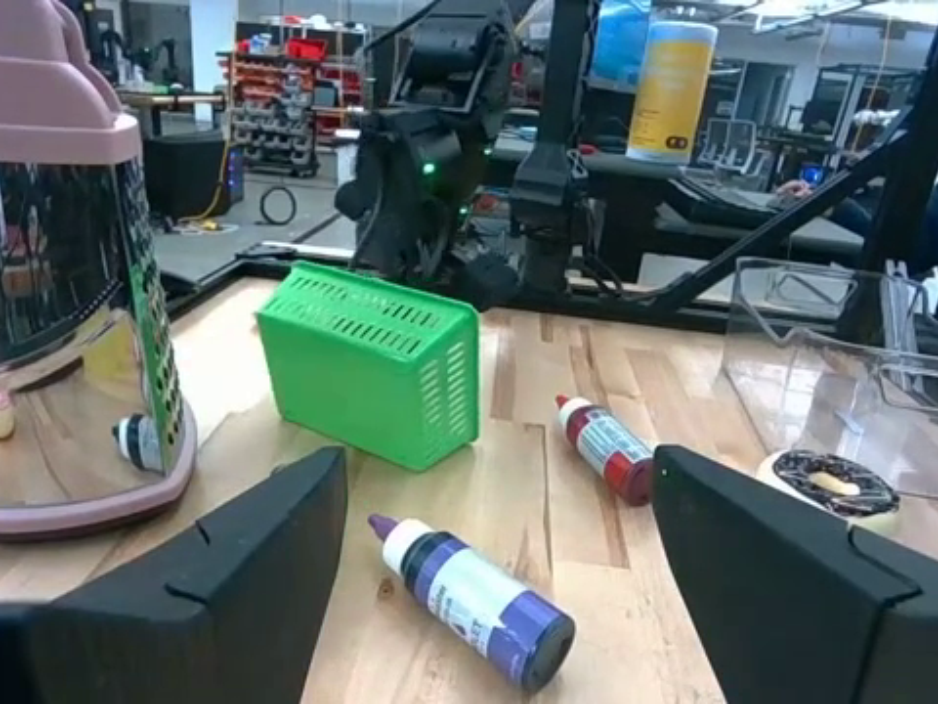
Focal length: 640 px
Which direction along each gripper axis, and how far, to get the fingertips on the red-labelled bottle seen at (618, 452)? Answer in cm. 9.7 centimeters right, 13.7 centimeters down, 25.9 centimeters forward
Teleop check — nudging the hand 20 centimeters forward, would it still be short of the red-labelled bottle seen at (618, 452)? yes
